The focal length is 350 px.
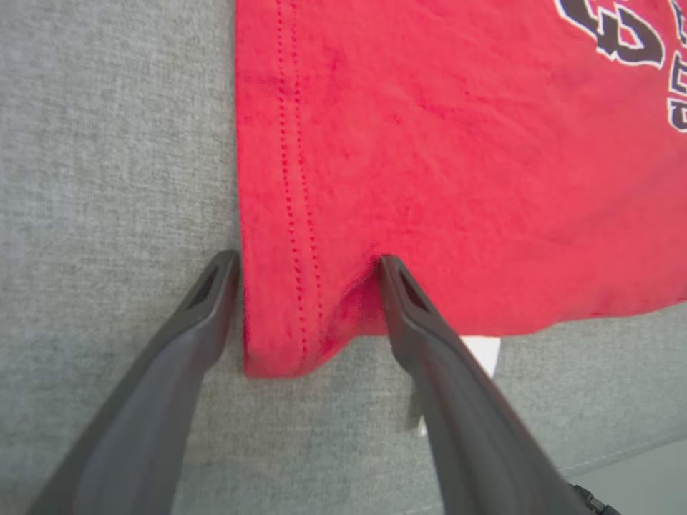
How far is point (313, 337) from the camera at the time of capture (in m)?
0.09

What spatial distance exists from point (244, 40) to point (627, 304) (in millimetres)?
176

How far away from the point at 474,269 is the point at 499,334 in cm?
2.6

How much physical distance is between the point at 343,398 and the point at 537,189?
0.335 feet

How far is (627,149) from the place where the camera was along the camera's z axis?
16.6 centimetres

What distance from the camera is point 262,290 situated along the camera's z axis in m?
0.09

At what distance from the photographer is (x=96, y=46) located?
7.3 cm

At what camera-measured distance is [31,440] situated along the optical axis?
67 millimetres

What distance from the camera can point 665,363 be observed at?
0.18 metres

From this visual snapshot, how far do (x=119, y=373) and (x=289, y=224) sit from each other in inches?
2.13

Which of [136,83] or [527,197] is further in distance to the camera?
[527,197]

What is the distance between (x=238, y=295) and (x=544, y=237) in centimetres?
11.1

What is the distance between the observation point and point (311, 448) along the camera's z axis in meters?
0.10

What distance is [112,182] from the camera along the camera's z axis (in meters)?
0.07

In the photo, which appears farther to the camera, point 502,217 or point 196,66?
point 502,217

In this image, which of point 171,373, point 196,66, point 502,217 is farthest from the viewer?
point 502,217

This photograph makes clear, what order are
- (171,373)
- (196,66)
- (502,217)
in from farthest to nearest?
(502,217) > (196,66) > (171,373)

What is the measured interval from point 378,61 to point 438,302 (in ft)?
0.26

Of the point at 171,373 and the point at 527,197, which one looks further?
the point at 527,197

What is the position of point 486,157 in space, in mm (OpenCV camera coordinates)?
(49, -35, 126)

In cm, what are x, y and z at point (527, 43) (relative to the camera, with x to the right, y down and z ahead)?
(7.2, -8.4, 14.1)

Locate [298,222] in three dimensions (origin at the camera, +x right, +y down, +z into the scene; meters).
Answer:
(-0.012, -0.009, 0.092)

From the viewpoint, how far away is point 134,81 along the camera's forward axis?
3.02 inches
